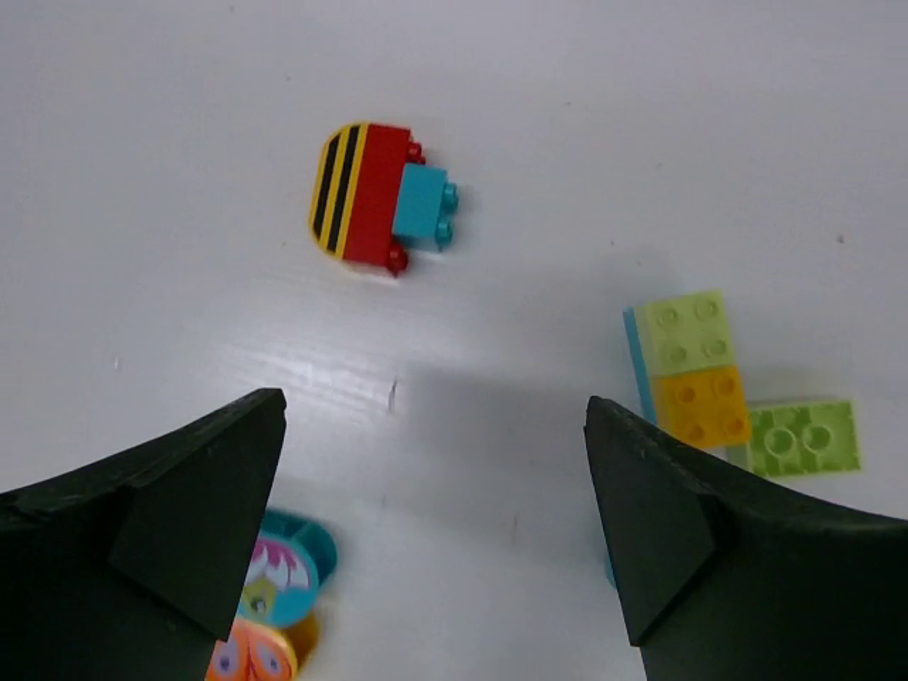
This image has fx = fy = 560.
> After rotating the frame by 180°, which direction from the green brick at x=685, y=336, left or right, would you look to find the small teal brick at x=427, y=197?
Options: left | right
right
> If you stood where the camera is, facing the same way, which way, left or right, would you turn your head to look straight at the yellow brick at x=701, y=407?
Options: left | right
right
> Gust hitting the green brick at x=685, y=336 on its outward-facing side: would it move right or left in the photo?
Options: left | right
left
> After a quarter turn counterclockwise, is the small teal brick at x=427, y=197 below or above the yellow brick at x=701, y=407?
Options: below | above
below
